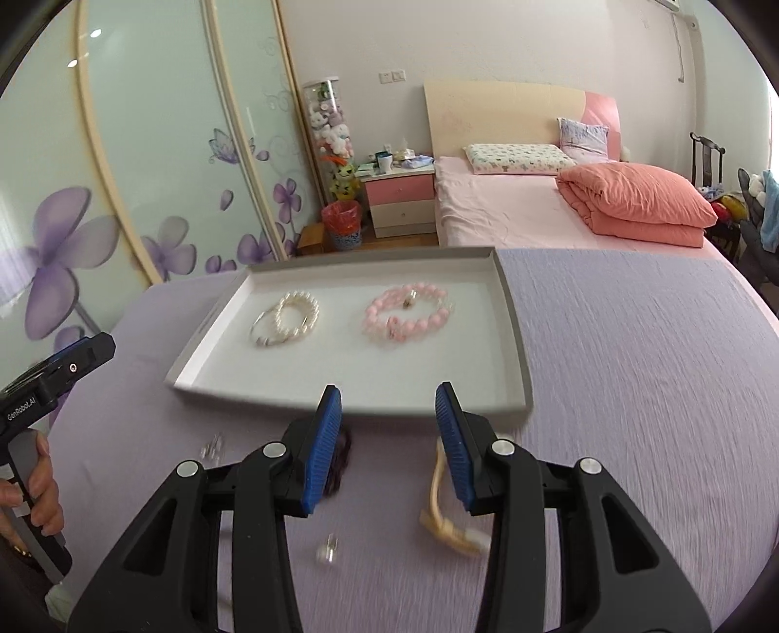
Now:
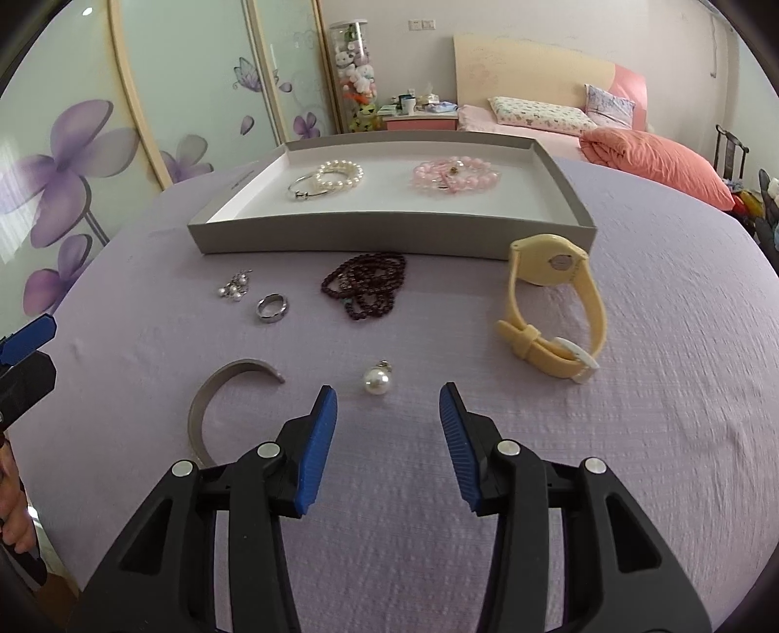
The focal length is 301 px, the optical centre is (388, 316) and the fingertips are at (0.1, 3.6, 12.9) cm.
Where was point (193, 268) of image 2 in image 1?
[178, 416]
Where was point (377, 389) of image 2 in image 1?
[325, 562]
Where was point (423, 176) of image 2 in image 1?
[375, 318]
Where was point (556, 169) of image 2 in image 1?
[511, 298]
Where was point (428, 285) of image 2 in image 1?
[371, 462]
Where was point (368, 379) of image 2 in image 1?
[319, 552]
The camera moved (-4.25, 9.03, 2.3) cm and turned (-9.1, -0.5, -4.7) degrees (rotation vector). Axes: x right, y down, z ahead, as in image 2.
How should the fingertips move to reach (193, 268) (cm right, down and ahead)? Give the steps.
In image 1: (178, 416)
Lens distortion: too large to triangulate
Depth by eye ~ 23.2 cm
Right of the camera ~ -18.0 cm
Down from the camera ~ -4.4 cm
Offset = (right, down, depth) - fingertips = (-18.0, -4.4, 23.2) - (0.1, 3.6, 12.9) = (-18.1, -8.0, 10.3) cm
Between the fingers? no
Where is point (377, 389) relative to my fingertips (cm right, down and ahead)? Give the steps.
In image 1: (325, 562)
Lens distortion: too large to triangulate
Depth by eye ~ 13.5 cm
Right of the camera = (x - centre x) * depth / focal length = (377 - 388) * 13.5 / 301 = -0.5 cm
Down from the camera = (y - centre y) * depth / focal length = (389 - 316) * 13.5 / 301 = 3.3 cm
Offset = (right, down, depth) - fingertips = (-0.5, 3.3, 13.5) - (0.1, 3.6, 12.9) = (-0.6, -0.3, 0.6) cm
Between the fingers? maybe
